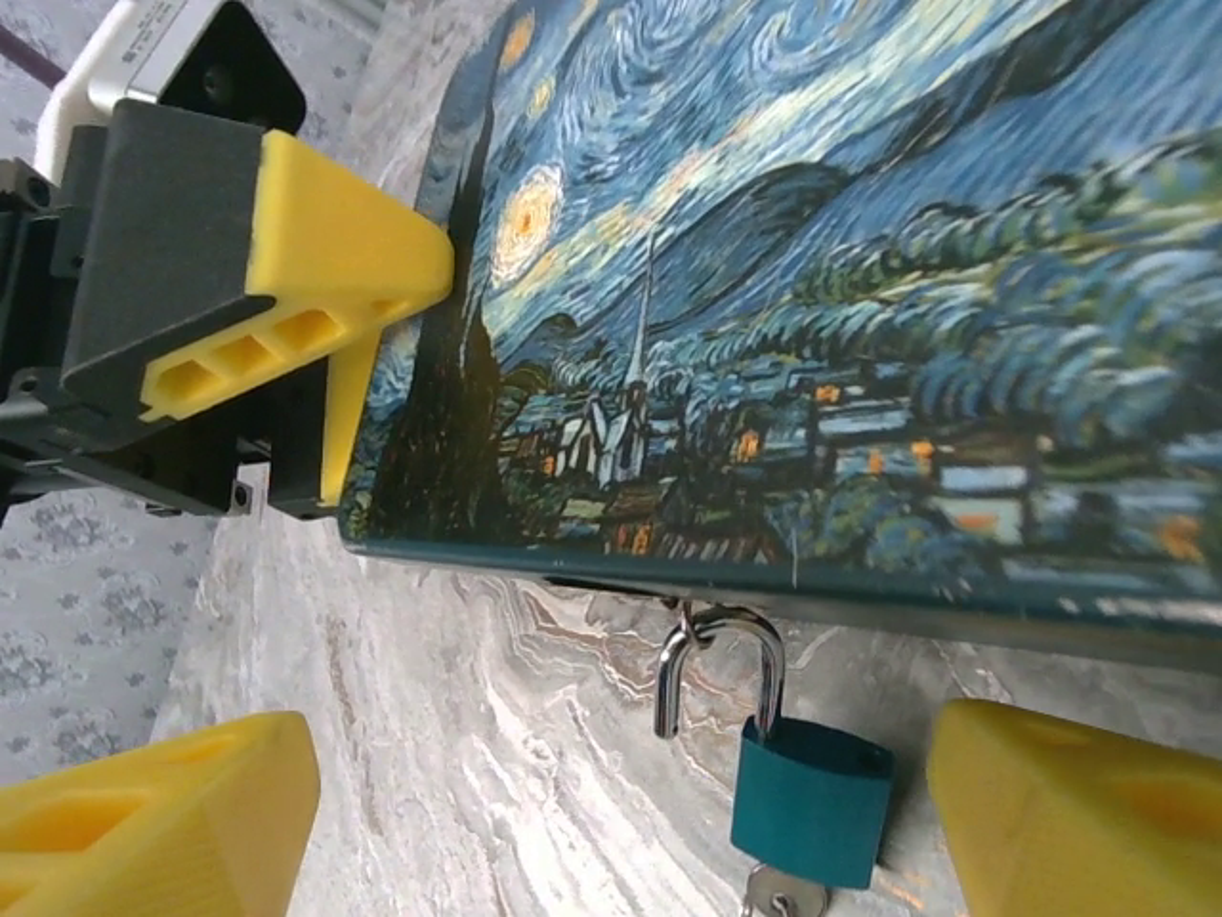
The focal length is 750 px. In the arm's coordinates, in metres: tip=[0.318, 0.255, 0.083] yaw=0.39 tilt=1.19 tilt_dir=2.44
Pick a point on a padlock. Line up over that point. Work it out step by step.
Padlock: pixel (814, 803)
Where the gripper would land: (831, 768)
Offset right in the image ≈ -0.004 m
Offset up in the image ≈ -0.005 m
Image right, in the arm's axes = (cos(yaw), sin(yaw)) = (cos(0.39), sin(0.39)) = (0.925, 0.380)
Image up, in the arm's axes = (-sin(yaw), cos(yaw)) = (-0.380, 0.925)
Move = offset right × image right + offset up × image up = -0.004 × (0.925, 0.380) + (-0.005) × (-0.380, 0.925) = (-0.002, -0.006) m
Goal = tip + move = (0.318, 0.255) + (-0.002, -0.006) = (0.316, 0.249) m
Length of the move = √((-0.002)² + (-0.006)²) = 0.006 m
Lined up to begin with (within 0.02 m)? 0.006 < 0.02, so yes
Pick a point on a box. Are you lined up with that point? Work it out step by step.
Box: pixel (860, 287)
Where the gripper would land: (831, 768)
Offset right in the image ≈ 0.049 m
Offset up in the image ≈ 0.033 m
Image right, in the arm's axes = (cos(yaw), sin(yaw)) = (cos(0.39), sin(0.39)) = (0.925, 0.380)
Image up, in the arm's axes = (-sin(yaw), cos(yaw)) = (-0.380, 0.925)
Move = offset right × image right + offset up × image up = 0.049 × (0.925, 0.380) + 0.033 × (-0.380, 0.925) = (0.033, 0.049) m
Goal = tip + move = (0.318, 0.255) + (0.033, 0.049) = (0.351, 0.304) m
Length of the move = √(0.033² + 0.049²) = 0.059 m
Lined up (within 0.02 m)? 0.059 ≥ 0.02, so no
